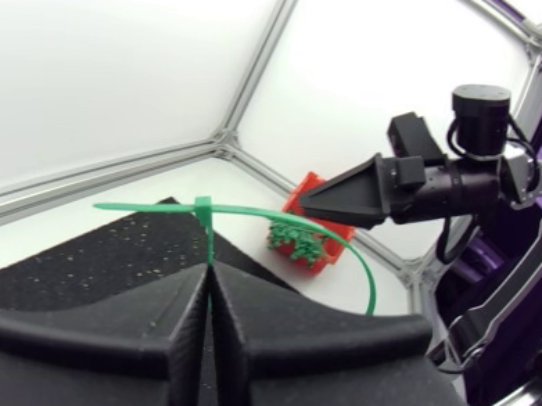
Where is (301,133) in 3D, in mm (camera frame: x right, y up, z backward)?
(89, 192, -867)

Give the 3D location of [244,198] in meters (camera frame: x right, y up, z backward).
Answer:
(-0.064, 0.010, -0.762)

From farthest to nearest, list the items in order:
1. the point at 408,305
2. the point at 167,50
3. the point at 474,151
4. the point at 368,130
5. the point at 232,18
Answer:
the point at 368,130, the point at 408,305, the point at 232,18, the point at 167,50, the point at 474,151

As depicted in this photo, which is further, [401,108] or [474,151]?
[401,108]

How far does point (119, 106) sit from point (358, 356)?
0.554 m

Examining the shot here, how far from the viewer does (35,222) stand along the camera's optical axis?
0.364m

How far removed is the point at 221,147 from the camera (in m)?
0.885

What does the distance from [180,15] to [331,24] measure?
451 millimetres

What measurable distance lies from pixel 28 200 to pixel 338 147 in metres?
0.739

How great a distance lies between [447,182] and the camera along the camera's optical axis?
255 mm

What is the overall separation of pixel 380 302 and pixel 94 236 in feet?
1.974

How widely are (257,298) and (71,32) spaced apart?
16.72 inches

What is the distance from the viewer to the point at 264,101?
2.867 feet

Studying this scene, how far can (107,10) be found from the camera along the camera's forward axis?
13.13 inches

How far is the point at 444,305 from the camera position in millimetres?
1078

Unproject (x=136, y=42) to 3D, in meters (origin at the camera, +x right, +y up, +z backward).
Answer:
(-0.208, 0.262, -0.426)

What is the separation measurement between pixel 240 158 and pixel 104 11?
0.608m

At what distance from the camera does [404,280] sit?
0.815 meters

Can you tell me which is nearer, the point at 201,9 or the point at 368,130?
the point at 201,9

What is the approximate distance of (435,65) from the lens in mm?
686

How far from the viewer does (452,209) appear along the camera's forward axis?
0.260 meters

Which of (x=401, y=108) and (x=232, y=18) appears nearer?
(x=232, y=18)

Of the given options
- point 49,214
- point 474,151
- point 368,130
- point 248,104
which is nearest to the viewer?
point 474,151
